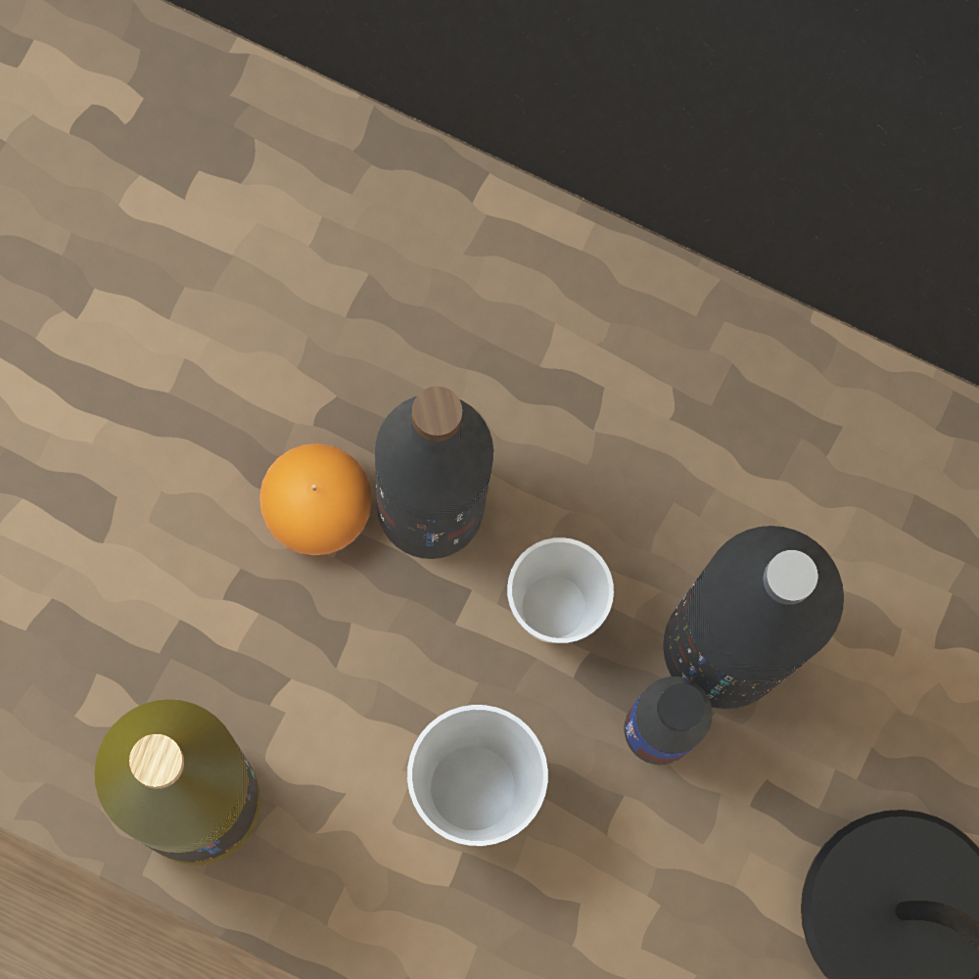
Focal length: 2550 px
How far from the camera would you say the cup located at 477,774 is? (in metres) 1.77 metres.
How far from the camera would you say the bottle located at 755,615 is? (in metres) 1.53 metres.
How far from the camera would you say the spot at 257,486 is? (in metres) 1.81 metres.
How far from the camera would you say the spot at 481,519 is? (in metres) 1.78 metres.
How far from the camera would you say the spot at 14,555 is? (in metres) 1.79 metres.
